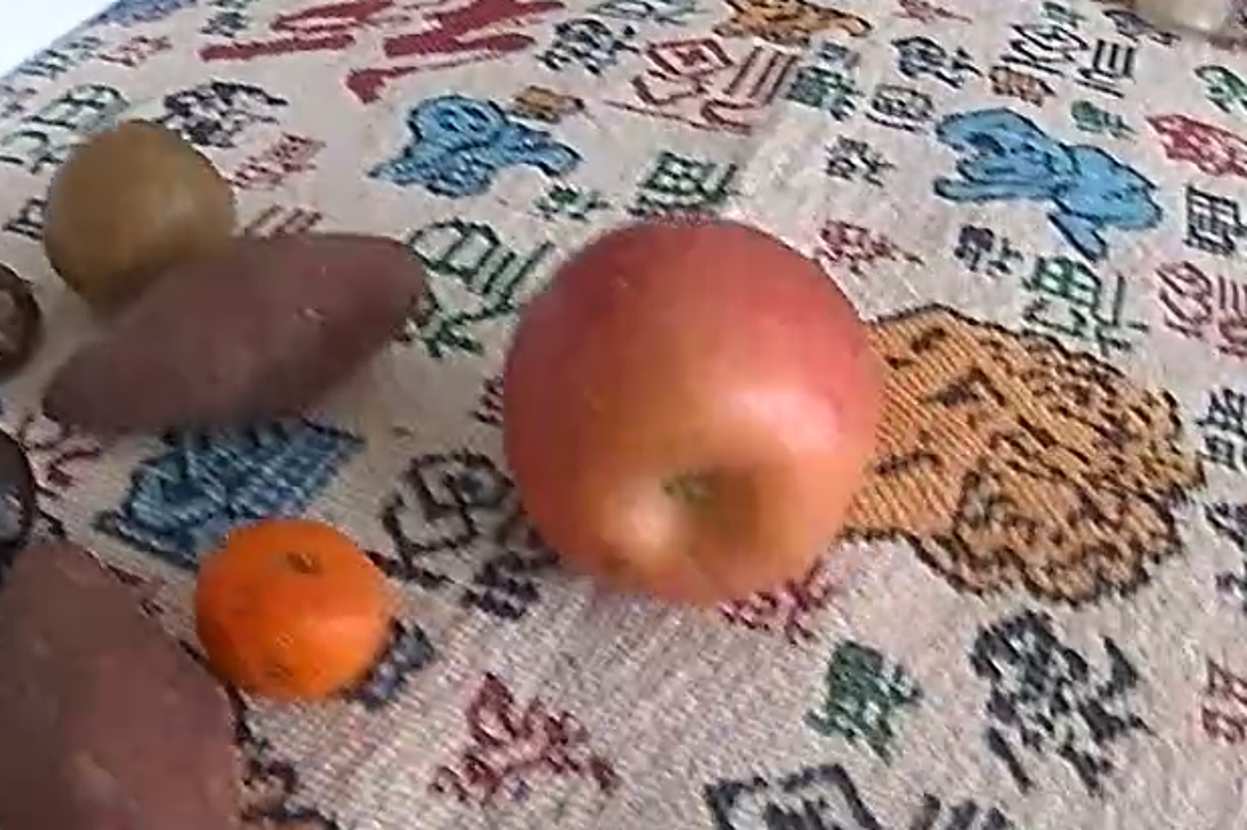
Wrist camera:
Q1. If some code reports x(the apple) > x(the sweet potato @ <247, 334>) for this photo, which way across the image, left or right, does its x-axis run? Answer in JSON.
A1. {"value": "right"}

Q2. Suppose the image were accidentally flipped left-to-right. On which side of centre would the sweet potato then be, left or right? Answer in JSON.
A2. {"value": "right"}

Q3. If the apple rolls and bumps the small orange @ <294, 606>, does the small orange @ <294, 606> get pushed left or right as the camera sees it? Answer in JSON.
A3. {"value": "left"}

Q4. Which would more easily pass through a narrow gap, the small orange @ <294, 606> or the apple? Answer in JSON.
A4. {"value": "the small orange"}

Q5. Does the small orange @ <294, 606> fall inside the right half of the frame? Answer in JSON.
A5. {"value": "no"}

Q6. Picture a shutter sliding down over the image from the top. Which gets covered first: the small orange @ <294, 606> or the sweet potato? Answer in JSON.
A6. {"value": "the sweet potato"}

